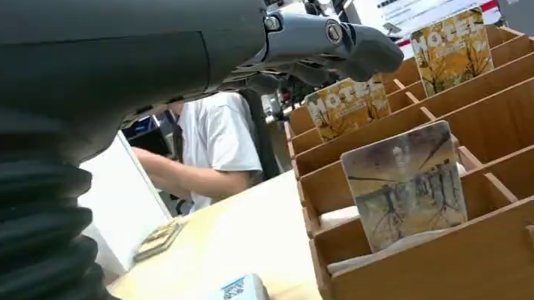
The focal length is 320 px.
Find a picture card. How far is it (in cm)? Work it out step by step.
Pixel: (405, 185)
Endpoints: (354, 203), (457, 169)
Size in the image = sqrt((457 - 354)^2 + (203 - 169)^2) = 108 px
Actual size: about 5.0 cm
Distance = focal length * actual size / size in the image = 320 * 5.0 / 108 = 14.8 cm
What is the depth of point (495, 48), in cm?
22.5
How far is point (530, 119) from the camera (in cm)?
19.4
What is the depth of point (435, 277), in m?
0.143
